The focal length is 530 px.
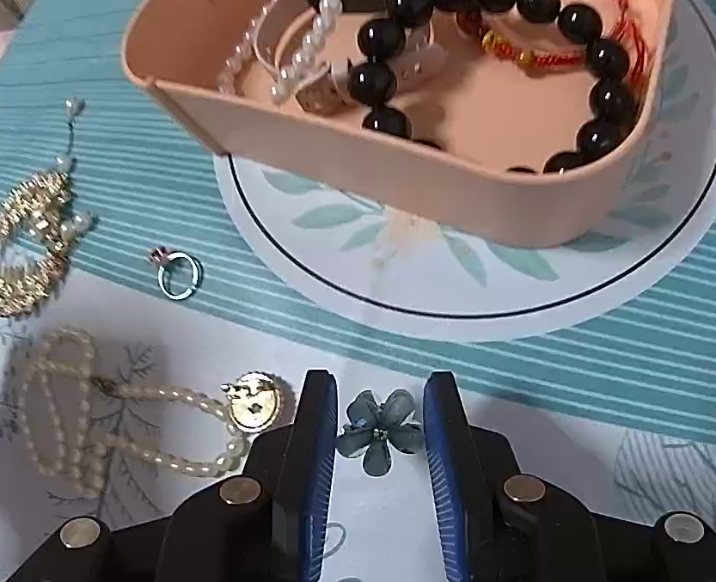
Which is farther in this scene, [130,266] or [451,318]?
[130,266]

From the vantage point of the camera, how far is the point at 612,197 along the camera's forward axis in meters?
0.131

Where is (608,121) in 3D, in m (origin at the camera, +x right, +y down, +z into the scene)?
(0.076, -0.051, 0.141)

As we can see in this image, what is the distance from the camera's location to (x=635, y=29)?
0.154 meters

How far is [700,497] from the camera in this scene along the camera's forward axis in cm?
11.7

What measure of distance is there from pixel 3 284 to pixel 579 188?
9.77 inches

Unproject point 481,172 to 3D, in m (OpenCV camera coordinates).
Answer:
(0.028, -0.026, 0.113)

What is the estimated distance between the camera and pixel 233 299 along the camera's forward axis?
17.6cm

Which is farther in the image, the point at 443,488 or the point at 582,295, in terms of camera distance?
the point at 582,295

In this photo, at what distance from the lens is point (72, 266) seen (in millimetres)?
205

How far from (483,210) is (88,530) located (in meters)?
0.117

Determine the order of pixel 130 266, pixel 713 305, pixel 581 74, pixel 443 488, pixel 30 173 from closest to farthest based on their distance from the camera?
1. pixel 443 488
2. pixel 713 305
3. pixel 581 74
4. pixel 130 266
5. pixel 30 173

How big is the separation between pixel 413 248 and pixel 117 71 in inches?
7.38

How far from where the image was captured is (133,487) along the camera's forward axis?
0.169m

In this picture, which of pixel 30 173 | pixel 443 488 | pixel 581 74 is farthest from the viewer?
pixel 30 173

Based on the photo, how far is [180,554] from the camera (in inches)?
2.58

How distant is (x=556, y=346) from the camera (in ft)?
0.465

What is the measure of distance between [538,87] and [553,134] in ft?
0.064

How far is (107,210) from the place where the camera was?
20.8 cm

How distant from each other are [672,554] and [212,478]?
139 millimetres

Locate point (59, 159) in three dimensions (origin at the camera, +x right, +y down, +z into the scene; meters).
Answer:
(-0.151, -0.064, 0.229)

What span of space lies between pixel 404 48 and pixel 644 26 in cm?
9.3

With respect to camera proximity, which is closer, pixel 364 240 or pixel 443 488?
pixel 443 488
